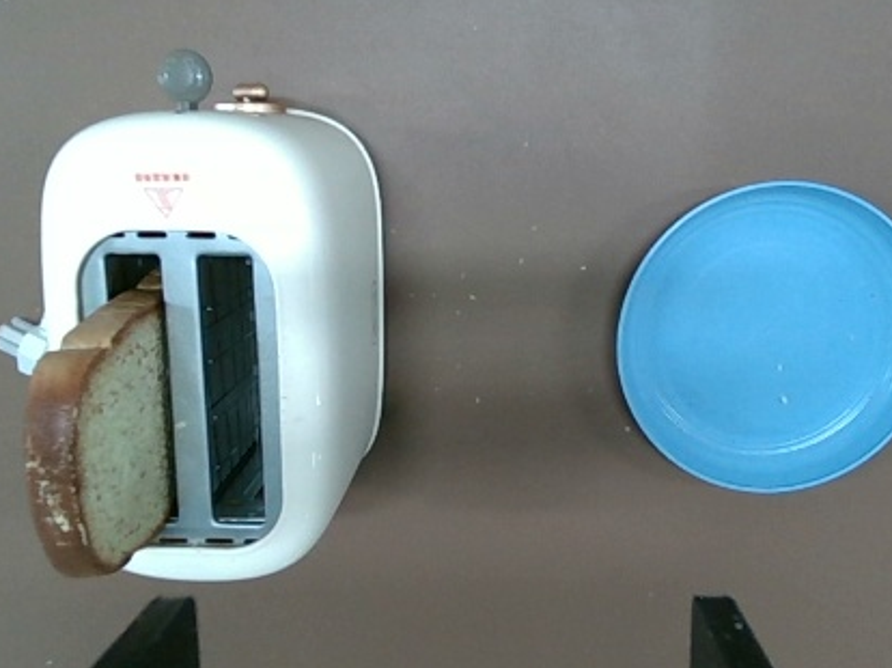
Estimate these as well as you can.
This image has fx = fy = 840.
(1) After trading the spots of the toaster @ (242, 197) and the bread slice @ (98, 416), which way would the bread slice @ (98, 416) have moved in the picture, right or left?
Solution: right
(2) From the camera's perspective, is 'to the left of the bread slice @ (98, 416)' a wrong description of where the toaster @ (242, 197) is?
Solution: yes
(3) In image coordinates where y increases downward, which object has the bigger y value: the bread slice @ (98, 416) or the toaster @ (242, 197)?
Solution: the bread slice
